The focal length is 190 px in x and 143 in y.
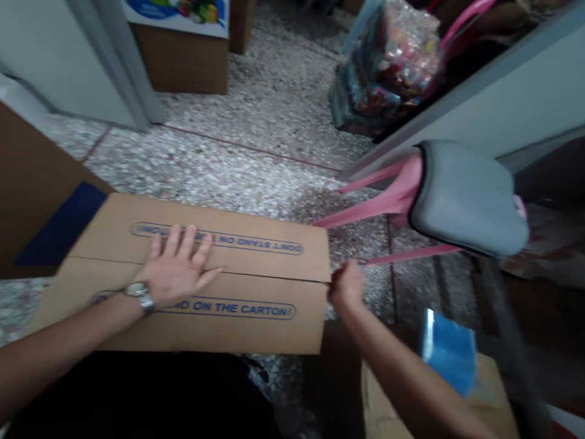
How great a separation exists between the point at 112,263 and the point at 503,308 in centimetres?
97.1

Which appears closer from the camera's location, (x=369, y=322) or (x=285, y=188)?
(x=369, y=322)

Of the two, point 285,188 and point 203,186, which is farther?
point 285,188

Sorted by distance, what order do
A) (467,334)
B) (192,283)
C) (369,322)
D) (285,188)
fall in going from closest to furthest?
1. (192,283)
2. (369,322)
3. (467,334)
4. (285,188)

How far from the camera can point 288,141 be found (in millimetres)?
894

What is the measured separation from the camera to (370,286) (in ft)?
2.559

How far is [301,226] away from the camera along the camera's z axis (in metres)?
0.403

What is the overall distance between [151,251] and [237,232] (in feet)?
0.473

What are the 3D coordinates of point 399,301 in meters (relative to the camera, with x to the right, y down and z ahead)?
(0.417, 0.429, 0.812)

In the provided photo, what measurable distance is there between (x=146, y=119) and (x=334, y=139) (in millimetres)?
828

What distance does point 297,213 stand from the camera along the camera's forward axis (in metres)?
0.775

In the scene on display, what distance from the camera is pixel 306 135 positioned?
0.948 m

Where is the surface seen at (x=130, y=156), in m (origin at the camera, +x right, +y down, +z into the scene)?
(-0.562, -0.292, 0.609)

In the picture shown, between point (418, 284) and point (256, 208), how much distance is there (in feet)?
2.635

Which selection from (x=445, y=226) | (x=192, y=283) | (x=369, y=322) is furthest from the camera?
(x=445, y=226)

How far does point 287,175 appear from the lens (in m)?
0.825

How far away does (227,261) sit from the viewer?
1.080ft

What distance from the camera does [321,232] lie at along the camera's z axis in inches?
16.32

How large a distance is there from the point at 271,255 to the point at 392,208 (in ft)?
1.080

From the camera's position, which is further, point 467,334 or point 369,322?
point 467,334

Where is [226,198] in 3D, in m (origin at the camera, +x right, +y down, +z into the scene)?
(-0.248, -0.102, 0.689)

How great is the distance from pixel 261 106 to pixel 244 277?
1031 millimetres

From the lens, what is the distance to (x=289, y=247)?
0.381 meters
